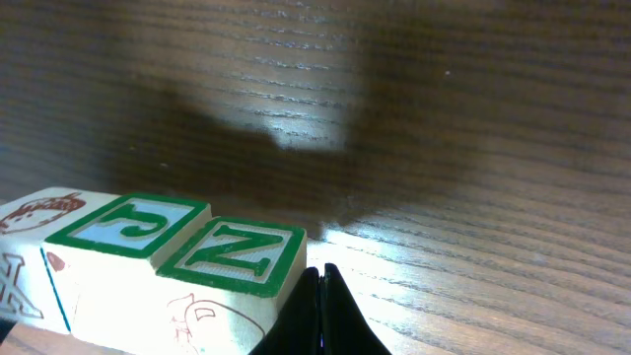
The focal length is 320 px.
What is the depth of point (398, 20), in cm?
8.6
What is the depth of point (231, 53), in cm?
9.7
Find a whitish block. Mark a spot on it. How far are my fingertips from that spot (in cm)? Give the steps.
Where the fingertips would meet: at (311, 293), depth ~ 9.5 cm
Whitish block: at (34, 216), depth ~ 9.3 cm
Forward = object depth - fingertip depth = 9.3 - 9.5 = -0.2 cm
Right of the fingertips ~ -8.1 cm
Down from the fingertips ~ -2.3 cm
Distance = sqrt(forward**2 + right**2 + down**2) = sqrt((-0.2)**2 + (-8.1)**2 + (-2.3)**2) = 8.4 cm
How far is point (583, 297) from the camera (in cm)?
10.1
